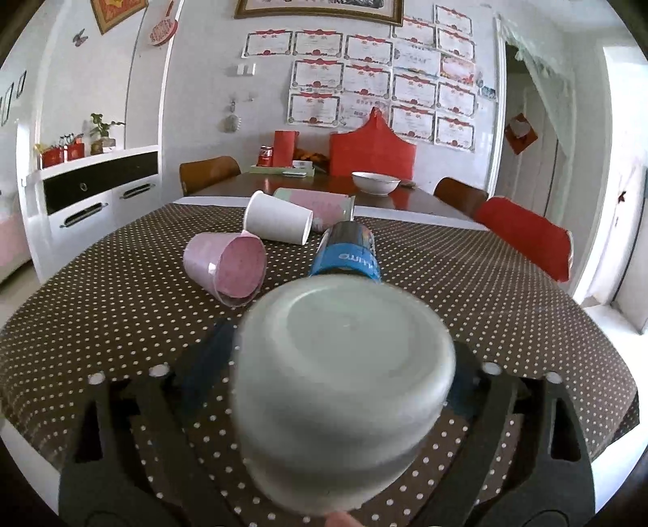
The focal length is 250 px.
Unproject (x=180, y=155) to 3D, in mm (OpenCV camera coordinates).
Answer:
(-910, -596, 1303)

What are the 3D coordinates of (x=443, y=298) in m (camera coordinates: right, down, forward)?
(0.140, 0.057, 0.269)

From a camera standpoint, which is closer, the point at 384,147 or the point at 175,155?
the point at 384,147

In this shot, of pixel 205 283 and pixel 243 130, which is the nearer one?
pixel 205 283

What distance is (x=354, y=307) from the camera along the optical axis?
80 mm

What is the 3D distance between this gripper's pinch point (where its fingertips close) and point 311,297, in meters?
0.052

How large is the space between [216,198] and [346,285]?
0.597 meters

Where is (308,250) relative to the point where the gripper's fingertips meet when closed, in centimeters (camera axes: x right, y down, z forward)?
(-2.6, -3.6, 22.7)

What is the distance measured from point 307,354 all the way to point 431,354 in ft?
0.115

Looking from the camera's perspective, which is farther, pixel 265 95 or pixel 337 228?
pixel 265 95

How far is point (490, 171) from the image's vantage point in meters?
1.302

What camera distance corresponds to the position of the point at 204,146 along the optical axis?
1.288 m

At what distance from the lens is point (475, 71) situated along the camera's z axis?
1.042 metres

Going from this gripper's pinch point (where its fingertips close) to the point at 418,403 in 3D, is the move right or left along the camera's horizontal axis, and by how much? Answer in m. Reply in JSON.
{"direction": "right", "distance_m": 0.023}

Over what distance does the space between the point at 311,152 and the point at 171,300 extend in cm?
124.2

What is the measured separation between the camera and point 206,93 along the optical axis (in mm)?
1150

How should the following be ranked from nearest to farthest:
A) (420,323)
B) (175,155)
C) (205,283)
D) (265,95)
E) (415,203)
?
1. (420,323)
2. (205,283)
3. (415,203)
4. (265,95)
5. (175,155)

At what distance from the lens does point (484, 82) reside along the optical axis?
3.491 ft

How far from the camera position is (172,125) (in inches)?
47.93

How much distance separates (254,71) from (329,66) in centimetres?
42.4

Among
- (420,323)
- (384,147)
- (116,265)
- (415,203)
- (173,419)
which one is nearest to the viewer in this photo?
(173,419)

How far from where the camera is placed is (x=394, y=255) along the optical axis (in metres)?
0.370

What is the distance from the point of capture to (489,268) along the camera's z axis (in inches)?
13.85

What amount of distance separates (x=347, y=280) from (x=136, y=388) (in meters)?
0.086

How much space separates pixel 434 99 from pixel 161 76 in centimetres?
170.2

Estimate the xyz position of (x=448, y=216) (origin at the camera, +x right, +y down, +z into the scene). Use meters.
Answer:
(0.360, -0.099, 0.667)

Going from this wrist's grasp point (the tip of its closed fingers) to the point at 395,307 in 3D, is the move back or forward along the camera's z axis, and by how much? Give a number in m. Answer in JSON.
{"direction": "back", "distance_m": 0.049}
